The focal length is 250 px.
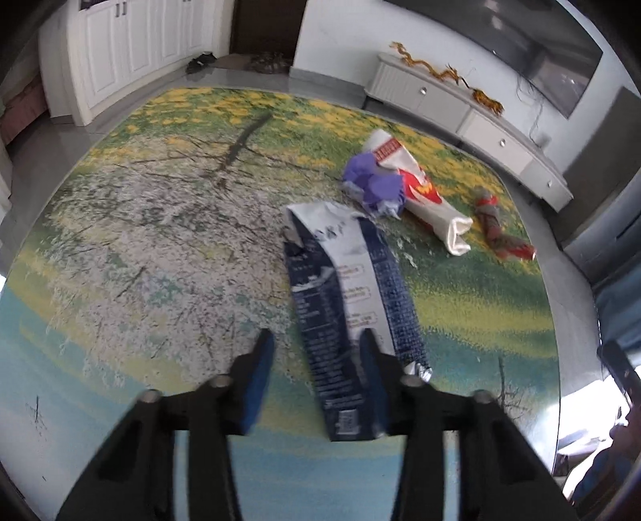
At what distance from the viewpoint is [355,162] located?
188 millimetres

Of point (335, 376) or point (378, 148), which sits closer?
point (335, 376)

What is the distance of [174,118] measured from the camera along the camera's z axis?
0.737 feet

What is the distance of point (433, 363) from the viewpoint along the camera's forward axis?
0.142 metres

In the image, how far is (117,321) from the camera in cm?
11.4

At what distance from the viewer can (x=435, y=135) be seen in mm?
1391

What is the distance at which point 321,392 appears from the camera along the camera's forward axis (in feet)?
0.389

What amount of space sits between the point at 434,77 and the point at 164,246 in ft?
5.572

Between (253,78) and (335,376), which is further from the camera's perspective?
(253,78)

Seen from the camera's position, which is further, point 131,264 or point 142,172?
point 142,172

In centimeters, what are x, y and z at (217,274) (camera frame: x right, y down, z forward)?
(-6.2, 0.3, 14.4)

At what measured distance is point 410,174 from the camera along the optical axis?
20.1cm

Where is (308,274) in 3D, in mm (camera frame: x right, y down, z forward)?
(-5, 2, 143)

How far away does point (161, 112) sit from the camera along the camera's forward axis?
0.230 metres

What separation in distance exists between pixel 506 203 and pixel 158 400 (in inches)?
16.69

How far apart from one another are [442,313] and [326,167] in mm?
162

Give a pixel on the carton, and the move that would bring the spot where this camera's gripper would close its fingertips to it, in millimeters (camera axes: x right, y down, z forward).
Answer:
[345, 305], offset (15, -16, 0)

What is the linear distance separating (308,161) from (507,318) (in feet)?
0.783
